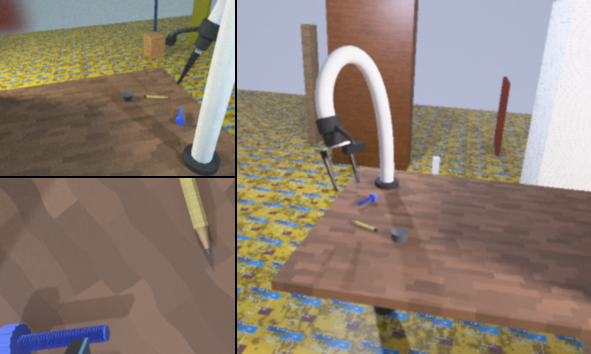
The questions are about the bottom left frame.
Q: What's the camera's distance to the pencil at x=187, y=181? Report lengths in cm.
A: It's 20.6 cm away.
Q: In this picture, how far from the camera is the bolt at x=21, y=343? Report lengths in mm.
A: 235 mm from the camera.
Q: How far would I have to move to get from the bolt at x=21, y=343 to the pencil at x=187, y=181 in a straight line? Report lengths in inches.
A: Around 6.4 in.
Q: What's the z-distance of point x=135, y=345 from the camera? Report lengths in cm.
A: It's about 23.6 cm away.
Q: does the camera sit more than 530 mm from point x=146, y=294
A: No
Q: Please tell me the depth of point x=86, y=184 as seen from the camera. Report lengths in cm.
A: It's roughly 23.5 cm from the lens.
